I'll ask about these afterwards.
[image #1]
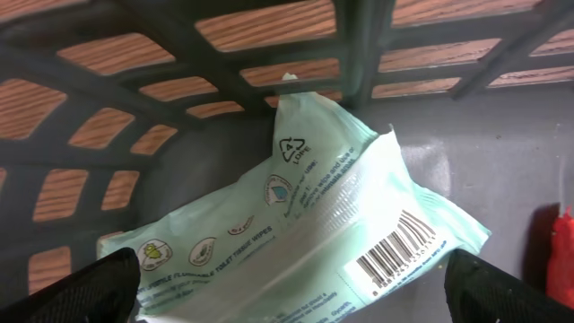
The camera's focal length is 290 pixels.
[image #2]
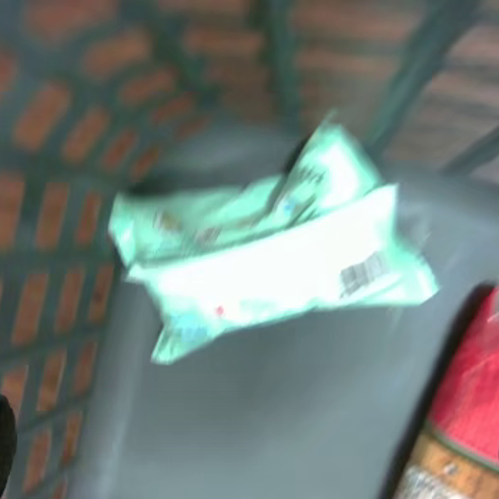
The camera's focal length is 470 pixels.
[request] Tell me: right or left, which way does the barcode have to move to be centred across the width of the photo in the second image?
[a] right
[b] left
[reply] b
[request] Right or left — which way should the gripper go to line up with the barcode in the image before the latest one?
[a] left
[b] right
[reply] b
